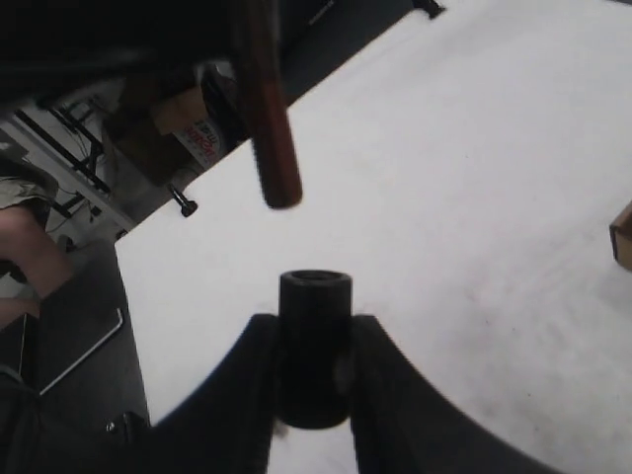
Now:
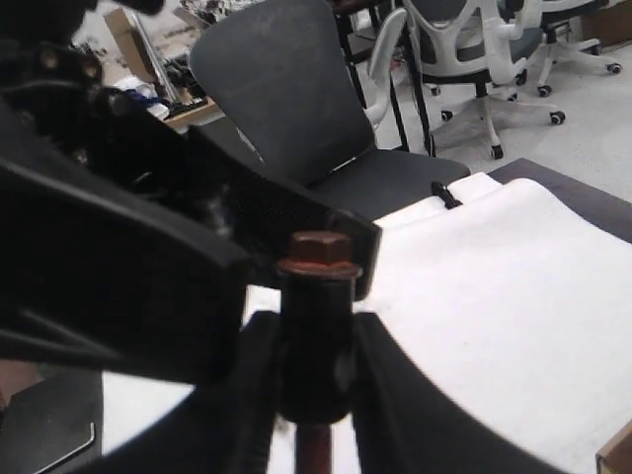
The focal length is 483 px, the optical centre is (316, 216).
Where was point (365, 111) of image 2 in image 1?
out of view
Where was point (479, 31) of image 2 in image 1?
out of view
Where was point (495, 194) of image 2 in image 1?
out of view
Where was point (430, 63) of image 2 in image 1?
out of view
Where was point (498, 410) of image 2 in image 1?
[505, 209]
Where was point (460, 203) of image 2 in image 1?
[447, 11]
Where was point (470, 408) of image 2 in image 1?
[477, 213]
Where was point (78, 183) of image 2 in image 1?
moved
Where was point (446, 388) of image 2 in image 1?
[451, 201]
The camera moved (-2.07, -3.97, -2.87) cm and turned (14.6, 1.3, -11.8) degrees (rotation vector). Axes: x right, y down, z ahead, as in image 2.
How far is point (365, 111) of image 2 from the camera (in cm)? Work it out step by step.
Same point in image 1: out of view, so can't triangulate
Estimated depth ≈ 167.3 cm
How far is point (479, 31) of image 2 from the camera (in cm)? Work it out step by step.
Same point in image 1: out of view, so can't triangulate
Estimated depth ≈ 209.1 cm
